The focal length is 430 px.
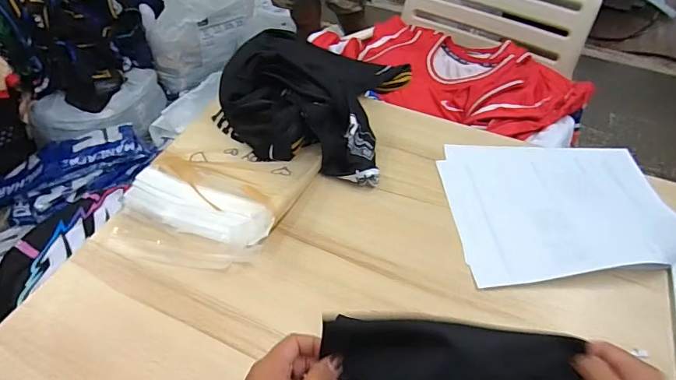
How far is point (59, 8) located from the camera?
4.946 feet

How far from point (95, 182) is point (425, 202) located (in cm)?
127.9

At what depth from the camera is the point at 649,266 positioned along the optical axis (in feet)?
1.703

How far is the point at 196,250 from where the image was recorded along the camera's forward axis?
1.752ft

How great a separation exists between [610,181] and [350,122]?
1.233ft

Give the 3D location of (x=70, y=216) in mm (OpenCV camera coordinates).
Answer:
(-517, 50, 839)

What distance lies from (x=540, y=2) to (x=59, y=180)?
59.67 inches

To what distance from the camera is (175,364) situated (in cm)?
44.3

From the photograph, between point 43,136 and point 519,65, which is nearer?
point 519,65

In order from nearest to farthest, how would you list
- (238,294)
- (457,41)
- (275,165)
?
(238,294) < (275,165) < (457,41)

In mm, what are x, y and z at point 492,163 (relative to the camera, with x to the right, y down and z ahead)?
(226, -38, 636)

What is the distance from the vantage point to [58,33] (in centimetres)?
152.4

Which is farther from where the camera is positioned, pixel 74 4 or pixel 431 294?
pixel 74 4

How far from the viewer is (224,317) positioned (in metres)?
0.477

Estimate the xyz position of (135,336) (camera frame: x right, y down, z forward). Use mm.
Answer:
(-216, 156, 464)

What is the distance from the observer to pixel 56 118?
5.058ft

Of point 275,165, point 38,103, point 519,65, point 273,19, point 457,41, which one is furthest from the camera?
point 273,19

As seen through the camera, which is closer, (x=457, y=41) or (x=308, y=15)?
(x=457, y=41)

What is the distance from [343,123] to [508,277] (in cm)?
30.5

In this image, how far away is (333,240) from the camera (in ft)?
1.823

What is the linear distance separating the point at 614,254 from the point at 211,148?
549 millimetres

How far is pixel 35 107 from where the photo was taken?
60.79 inches

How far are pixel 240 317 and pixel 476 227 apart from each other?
0.314 metres
